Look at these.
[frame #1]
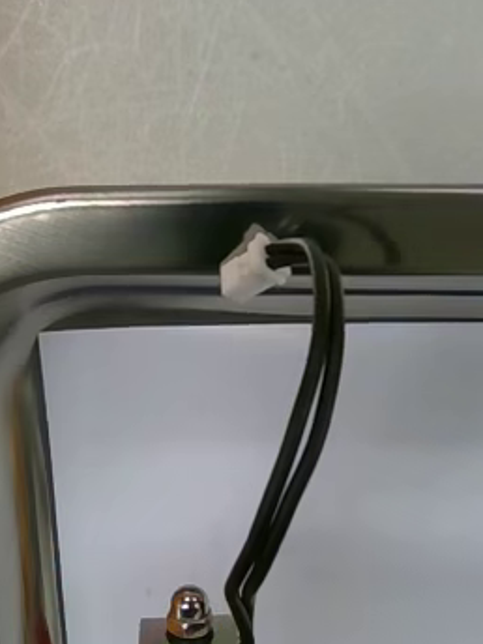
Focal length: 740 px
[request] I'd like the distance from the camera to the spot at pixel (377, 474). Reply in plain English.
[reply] Roughly 13.9 centimeters from the viewpoint.
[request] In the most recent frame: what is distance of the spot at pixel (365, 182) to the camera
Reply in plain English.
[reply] About 12.9 centimeters.
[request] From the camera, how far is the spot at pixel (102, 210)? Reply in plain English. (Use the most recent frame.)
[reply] The spot at pixel (102, 210) sits about 9.7 centimeters away.
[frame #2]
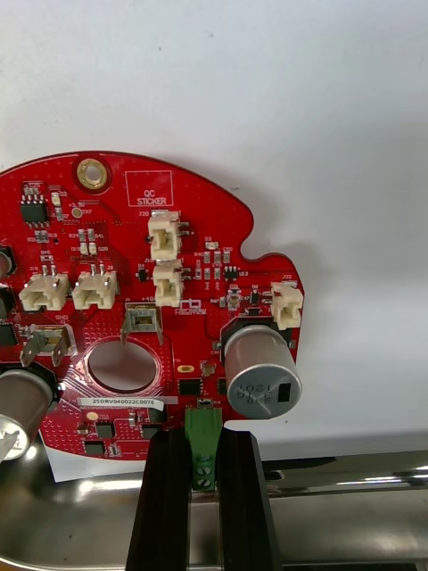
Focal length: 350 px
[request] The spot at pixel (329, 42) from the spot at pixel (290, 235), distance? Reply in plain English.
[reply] Roughly 4.3 centimeters.
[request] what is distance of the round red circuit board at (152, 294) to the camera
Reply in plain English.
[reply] I'd say 8.6 centimeters.
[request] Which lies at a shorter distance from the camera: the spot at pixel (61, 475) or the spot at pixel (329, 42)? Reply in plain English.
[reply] The spot at pixel (329, 42) is closest.
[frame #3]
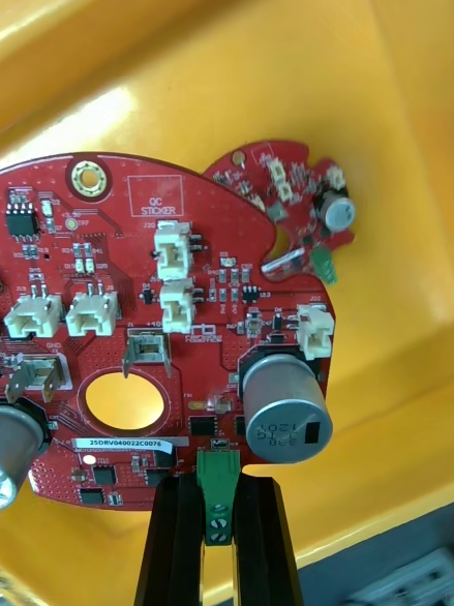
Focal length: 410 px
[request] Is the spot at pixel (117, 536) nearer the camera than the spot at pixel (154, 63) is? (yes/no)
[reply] no
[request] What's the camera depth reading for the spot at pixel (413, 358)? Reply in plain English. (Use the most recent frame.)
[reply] Close to 27.0 centimeters.
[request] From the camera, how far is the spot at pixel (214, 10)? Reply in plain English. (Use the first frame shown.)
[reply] 12.2 centimeters, roughly.
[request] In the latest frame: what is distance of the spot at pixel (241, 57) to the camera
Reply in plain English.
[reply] Close to 18.7 centimeters.
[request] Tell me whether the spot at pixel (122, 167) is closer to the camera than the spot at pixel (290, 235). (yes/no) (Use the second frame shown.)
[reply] yes
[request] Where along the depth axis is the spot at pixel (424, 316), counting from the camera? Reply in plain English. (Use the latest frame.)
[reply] Estimated at 25.8 centimeters.
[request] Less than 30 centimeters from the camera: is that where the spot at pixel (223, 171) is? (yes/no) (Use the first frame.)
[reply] yes
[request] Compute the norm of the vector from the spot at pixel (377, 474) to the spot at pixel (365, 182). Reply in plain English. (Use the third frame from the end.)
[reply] About 5.3 centimeters.
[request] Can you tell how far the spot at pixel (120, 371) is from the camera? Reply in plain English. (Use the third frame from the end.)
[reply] 13.1 centimeters.
